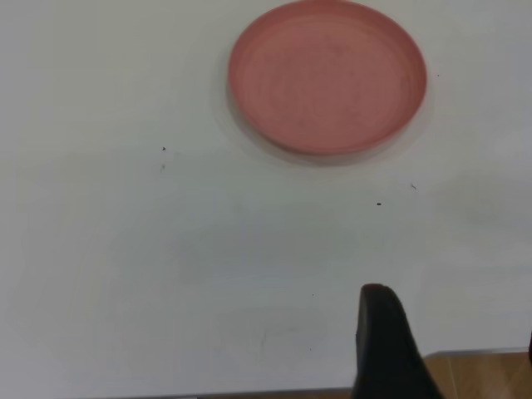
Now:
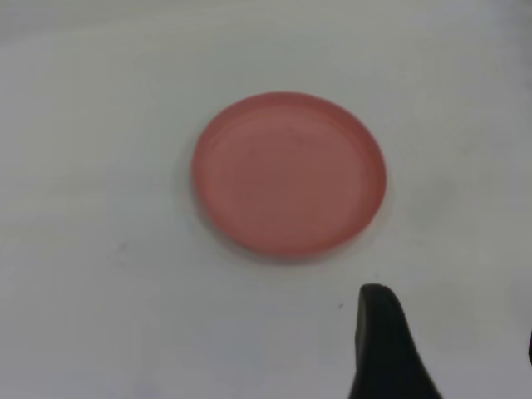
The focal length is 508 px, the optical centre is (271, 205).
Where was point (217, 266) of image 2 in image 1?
[255, 167]
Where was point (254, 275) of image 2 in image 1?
[292, 175]
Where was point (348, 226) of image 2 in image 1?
[387, 129]
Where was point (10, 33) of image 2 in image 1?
out of view
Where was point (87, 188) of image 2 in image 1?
[128, 94]
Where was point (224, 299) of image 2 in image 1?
[263, 197]
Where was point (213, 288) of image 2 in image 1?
[251, 187]
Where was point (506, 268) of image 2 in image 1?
out of view
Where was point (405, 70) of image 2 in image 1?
out of view
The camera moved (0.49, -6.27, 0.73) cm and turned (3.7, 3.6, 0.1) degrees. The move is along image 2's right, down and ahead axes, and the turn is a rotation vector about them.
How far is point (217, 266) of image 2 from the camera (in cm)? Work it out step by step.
Match in image 1: (255, 167)
Lens distortion: small
Without the rotation = (255, 167) rotated by (-3.7, -3.6, -0.1) degrees = (223, 200)
Disparity in y = 200 - 266 = -66 px
Pixels from centre = 200 - 205 = -5 px
Depth = (focal length * move down - pixels from centre * move ahead) / disparity = (508 * (-6.27) - (-5) * 0.73) / (-66) = (-3185.16 - (-3.65)) / (-66) = -3181.51 / (-66) = 48.2 cm
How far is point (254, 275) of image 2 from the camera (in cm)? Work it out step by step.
Match in image 1: (292, 175)
Lens distortion: small
Without the rotation = (292, 175) rotated by (-3.7, -3.6, -0.1) degrees = (260, 208)
Disparity in y = 208 - 275 = -67 px
Pixels from centre = 208 - 205 = 3 px
Depth = (focal length * move down - pixels from centre * move ahead) / disparity = (508 * (-6.27) - 3 * 0.73) / (-67) = (-3185.16 - 2.19) / (-67) = -3187.35 / (-67) = 47.6 cm
